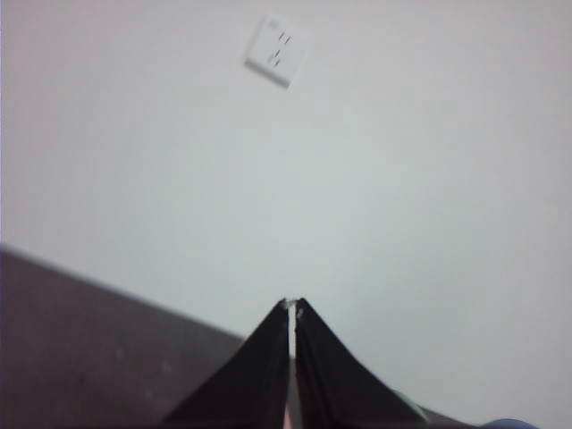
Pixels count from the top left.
I'd like the distance from the camera to pixel (122, 245). In cm, please. Format: JSON
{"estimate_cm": 72.2}
In this picture, how far from the camera is pixel (542, 215)? In cm, please. Format: JSON
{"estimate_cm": 85.3}
Camera distance of pixel (337, 37)? In cm, please. Format: JSON
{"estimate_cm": 72.9}
Guess how far pixel (239, 275) is from the lens. In cm, please. Format: JSON
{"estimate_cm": 77.5}
Is it pixel (173, 339) or pixel (268, 242) that's closer to the camera? Format: JSON
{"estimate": "pixel (173, 339)"}
What is the distance between the camera and pixel (534, 165)? In cm, please. Format: JSON
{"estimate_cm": 82.9}
